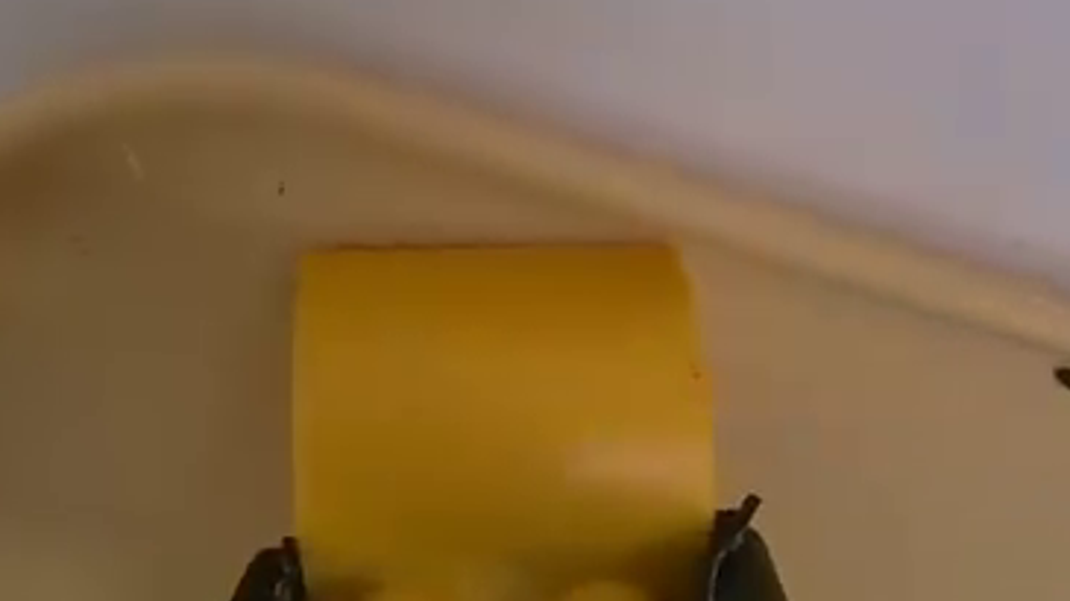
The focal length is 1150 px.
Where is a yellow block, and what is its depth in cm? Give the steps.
Pixel: (502, 455)
Opposite edges: (307, 556), (705, 540)
Apparent size = sqrt((705 - 307)^2 + (556 - 540)^2) = 398 px
Physical size ≈ 2.8 cm
Depth = focal length * physical size / apparent size = 1150 * 2.8 / 398 = 8.1 cm
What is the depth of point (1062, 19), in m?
0.091
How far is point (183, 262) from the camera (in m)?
0.098
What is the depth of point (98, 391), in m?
0.104
